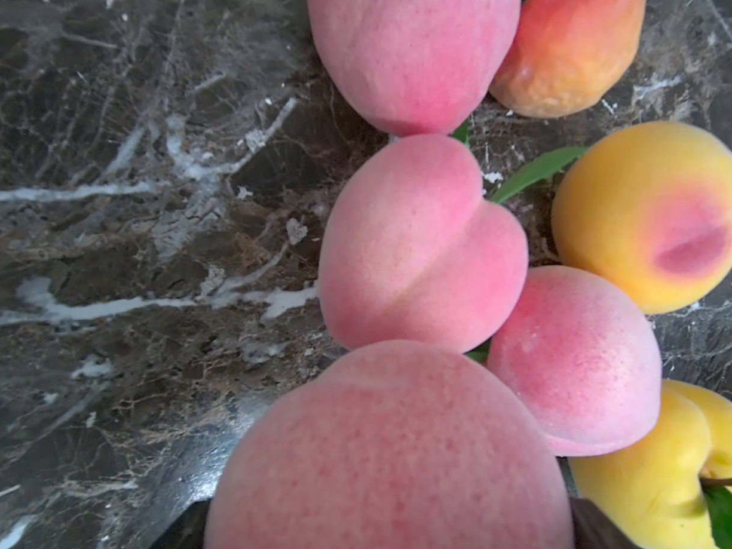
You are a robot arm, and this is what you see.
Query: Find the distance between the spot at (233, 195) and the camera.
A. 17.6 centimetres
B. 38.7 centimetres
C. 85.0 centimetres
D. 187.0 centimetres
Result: A.
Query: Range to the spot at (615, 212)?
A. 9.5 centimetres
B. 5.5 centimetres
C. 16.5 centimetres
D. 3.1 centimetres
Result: C.
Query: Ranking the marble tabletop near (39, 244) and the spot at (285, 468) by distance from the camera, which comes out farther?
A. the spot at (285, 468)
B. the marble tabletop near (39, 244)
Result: B.
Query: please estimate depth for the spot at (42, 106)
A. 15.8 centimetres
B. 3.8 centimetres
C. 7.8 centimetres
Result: A.
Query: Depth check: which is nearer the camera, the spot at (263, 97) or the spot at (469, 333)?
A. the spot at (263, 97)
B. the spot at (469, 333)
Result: B.
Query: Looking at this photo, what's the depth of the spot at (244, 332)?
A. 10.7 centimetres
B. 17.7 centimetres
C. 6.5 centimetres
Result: B.
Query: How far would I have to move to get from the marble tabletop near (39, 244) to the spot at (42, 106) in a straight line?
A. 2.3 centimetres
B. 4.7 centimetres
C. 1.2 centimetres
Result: B.
